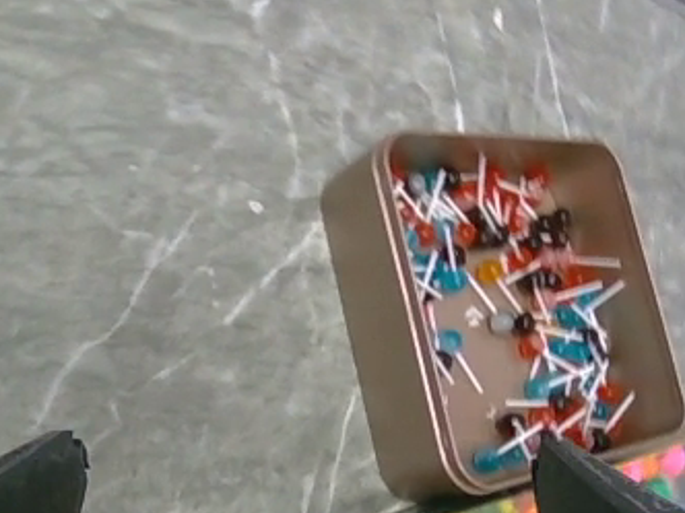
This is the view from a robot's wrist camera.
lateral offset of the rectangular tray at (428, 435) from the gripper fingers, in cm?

right 4.6 centimetres

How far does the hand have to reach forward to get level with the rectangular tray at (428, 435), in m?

0.136 metres

